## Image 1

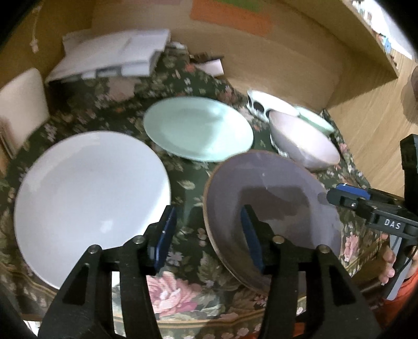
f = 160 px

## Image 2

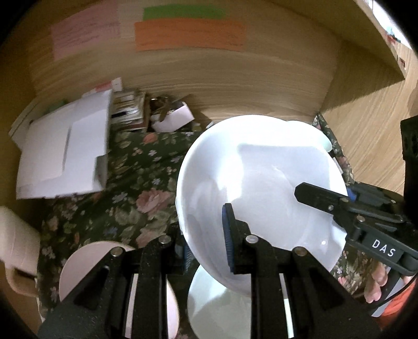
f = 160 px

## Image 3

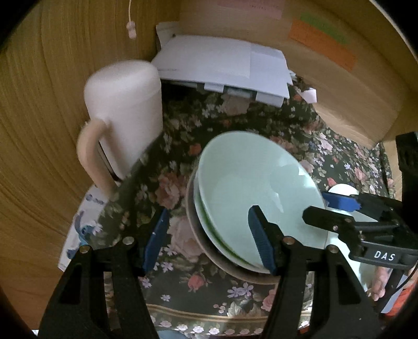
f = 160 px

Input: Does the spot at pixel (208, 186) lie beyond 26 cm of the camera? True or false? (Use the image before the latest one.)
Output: False
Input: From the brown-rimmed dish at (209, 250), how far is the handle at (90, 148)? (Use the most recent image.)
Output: It comes to 12.0 cm.
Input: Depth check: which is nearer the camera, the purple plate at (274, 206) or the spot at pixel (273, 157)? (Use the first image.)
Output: Going with the purple plate at (274, 206).
